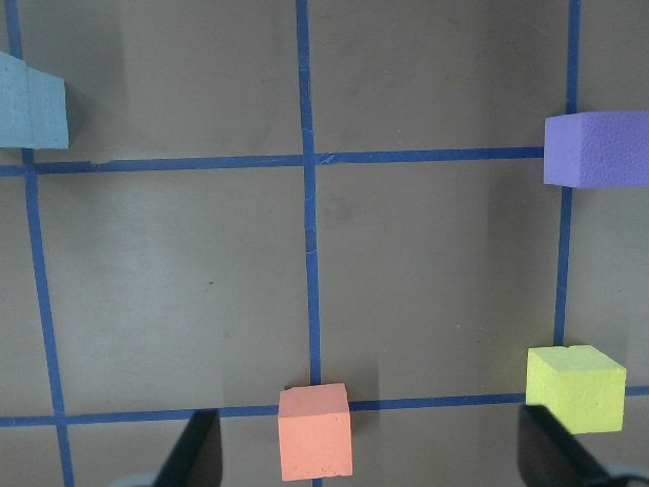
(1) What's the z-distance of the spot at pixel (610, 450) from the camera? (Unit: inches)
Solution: The depth is 19.5 in.
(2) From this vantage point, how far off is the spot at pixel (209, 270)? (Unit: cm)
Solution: Its depth is about 44.9 cm.
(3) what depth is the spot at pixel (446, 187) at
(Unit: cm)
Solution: I'd estimate 44.3 cm.
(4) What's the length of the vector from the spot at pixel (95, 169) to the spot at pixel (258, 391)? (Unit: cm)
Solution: Approximately 25.2 cm.
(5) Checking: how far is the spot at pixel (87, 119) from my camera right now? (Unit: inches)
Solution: It's about 16.7 in away.
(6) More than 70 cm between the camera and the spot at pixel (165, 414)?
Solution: No
